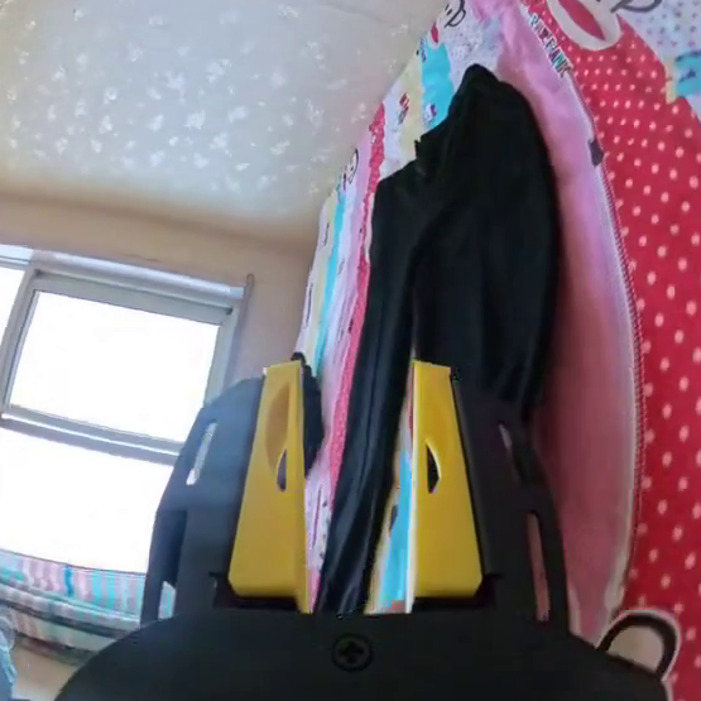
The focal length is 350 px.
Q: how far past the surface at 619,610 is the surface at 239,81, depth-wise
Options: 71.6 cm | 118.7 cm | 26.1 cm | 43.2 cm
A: 71.6 cm
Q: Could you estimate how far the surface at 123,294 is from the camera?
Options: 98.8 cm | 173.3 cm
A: 173.3 cm
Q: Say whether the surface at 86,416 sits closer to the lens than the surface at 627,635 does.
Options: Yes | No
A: No
